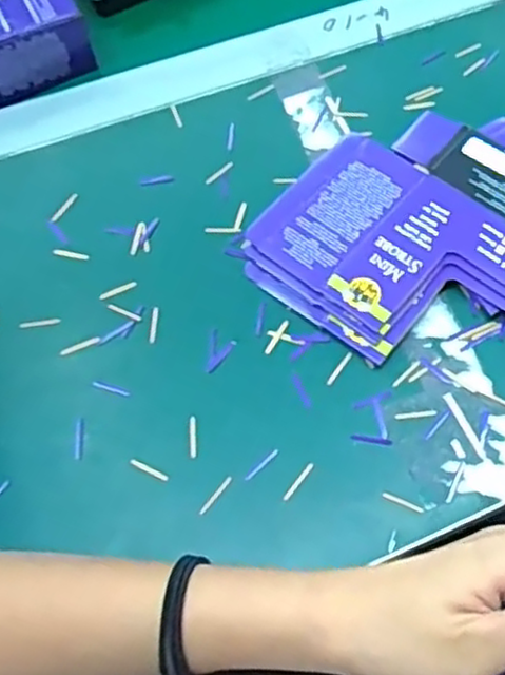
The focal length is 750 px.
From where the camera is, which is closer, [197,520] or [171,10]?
[197,520]

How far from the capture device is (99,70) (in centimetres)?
50.0

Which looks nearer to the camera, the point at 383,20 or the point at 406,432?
the point at 406,432

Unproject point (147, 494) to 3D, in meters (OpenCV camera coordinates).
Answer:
(-0.046, 0.071, 0.374)

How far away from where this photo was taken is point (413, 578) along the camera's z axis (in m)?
0.285

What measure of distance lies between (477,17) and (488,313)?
22.5 centimetres

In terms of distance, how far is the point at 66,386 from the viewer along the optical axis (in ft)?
1.324

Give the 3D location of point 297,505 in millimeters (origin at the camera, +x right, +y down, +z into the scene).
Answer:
(24, 77, 363)

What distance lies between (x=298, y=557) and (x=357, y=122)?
253mm

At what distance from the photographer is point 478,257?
38.3 centimetres

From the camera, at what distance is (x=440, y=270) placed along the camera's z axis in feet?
1.266

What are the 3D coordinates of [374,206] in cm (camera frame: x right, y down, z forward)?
(6.9, -7.3, 40.6)

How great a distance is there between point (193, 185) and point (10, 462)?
176 mm

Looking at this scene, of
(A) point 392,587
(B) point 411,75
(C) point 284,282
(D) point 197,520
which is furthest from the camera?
(B) point 411,75

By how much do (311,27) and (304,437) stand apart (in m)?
0.278

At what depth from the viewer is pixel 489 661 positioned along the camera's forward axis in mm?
266

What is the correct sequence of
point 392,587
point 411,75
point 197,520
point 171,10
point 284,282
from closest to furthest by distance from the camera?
point 392,587, point 197,520, point 284,282, point 411,75, point 171,10

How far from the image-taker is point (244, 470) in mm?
371

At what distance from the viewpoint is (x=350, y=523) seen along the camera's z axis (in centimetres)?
35.6

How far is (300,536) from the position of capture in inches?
14.08

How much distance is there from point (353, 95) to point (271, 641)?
0.316m

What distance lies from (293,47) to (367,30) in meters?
0.052

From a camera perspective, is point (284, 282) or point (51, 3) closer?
point (284, 282)
